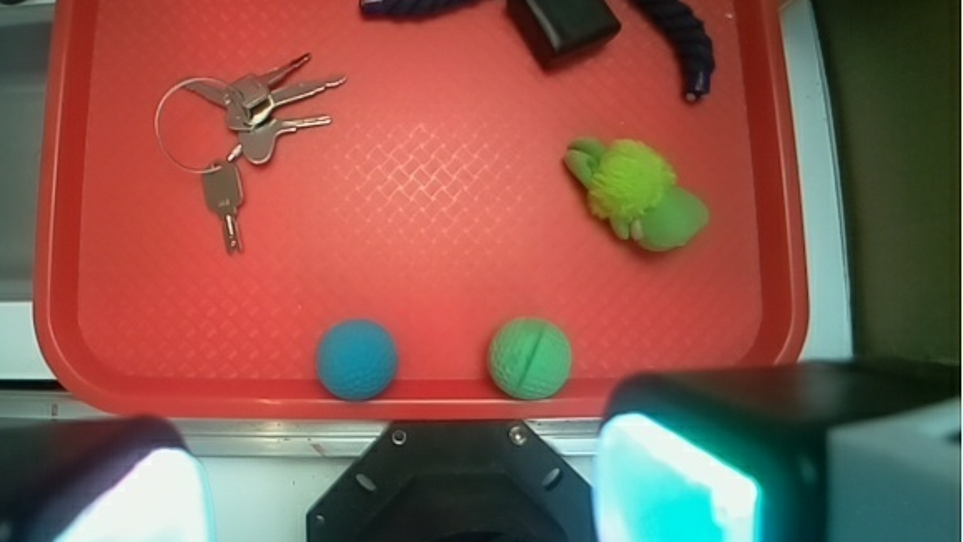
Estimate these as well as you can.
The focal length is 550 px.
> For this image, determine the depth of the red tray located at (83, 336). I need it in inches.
~11.5 inches
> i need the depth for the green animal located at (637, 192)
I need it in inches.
~10.6 inches
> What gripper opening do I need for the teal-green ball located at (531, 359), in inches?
~1.5 inches
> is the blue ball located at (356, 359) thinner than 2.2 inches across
Yes
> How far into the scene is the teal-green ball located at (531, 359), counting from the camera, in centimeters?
~25.6 centimeters
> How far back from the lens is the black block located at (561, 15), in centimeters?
~28.5 centimeters
